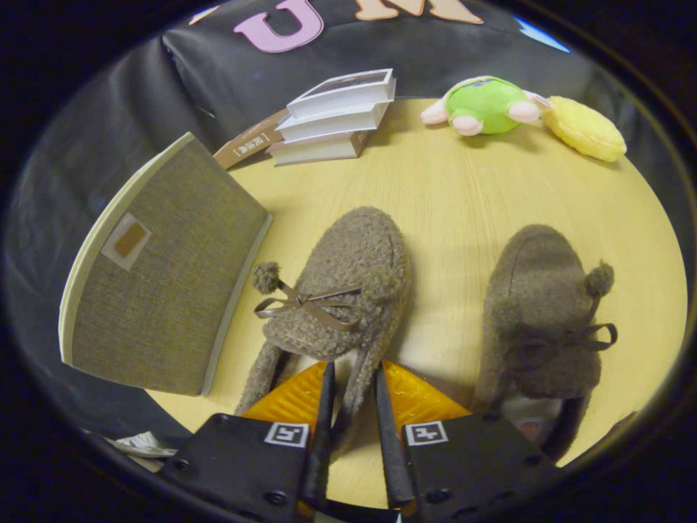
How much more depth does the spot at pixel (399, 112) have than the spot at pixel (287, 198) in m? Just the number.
0.067
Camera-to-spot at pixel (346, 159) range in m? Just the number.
0.334
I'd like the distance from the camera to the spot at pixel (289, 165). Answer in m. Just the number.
0.375
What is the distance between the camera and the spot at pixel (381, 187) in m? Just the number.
0.280
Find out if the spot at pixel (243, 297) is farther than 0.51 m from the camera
Nope
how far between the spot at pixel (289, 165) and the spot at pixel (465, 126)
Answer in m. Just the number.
0.290
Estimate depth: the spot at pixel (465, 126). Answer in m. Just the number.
0.242
